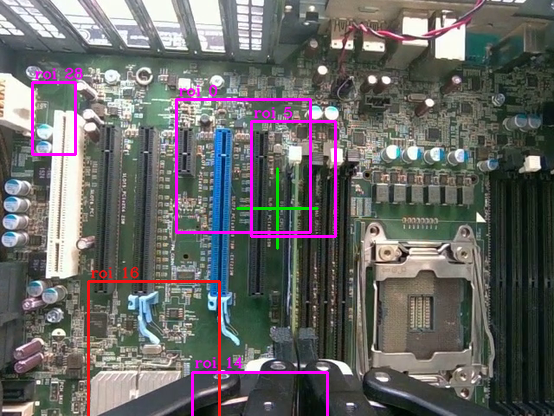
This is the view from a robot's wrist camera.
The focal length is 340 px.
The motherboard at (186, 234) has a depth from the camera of 192 mm.
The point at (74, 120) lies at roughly 178 mm from the camera.
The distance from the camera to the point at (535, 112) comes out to 213 mm.
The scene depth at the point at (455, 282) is 200 mm.
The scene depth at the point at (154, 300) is 186 mm.
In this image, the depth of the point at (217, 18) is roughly 159 mm.
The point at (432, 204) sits 204 mm from the camera.
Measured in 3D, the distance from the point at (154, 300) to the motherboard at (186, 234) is 40 mm.
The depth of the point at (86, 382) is 184 mm.
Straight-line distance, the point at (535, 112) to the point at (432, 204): 91 mm.
